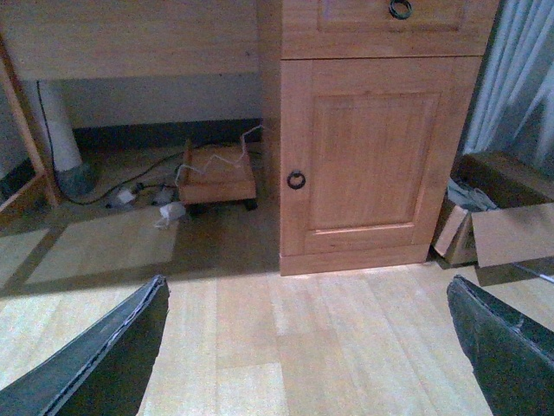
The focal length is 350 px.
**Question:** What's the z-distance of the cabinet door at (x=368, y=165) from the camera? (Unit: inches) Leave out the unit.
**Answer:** 30.7

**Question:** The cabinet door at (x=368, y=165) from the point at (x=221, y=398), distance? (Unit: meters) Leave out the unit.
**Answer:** 0.565

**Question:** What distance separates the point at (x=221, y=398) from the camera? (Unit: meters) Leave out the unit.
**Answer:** 0.634

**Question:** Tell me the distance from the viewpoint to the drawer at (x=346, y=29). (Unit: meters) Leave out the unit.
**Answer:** 0.633

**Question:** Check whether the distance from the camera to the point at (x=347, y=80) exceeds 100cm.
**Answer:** No

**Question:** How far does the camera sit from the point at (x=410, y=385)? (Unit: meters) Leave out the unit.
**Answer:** 0.655

